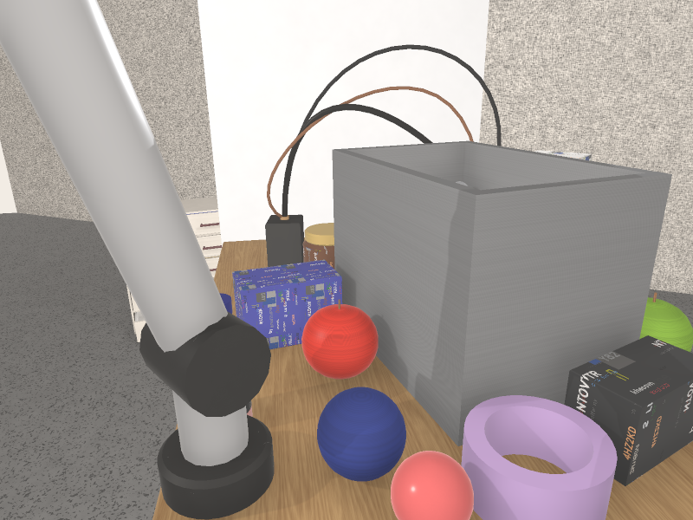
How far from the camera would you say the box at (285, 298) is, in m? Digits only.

0.586

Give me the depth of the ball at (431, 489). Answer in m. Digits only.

0.325

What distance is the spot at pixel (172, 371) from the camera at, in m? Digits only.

0.332

